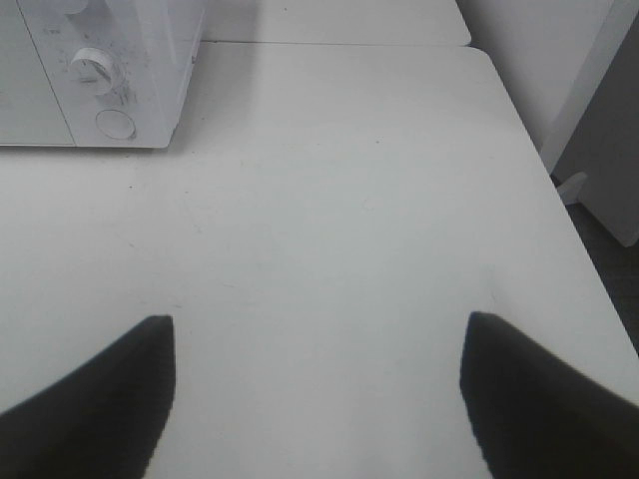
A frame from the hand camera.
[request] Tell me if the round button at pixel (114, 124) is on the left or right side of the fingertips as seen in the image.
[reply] left
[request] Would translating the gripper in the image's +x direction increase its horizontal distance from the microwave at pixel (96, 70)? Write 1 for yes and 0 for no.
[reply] 1
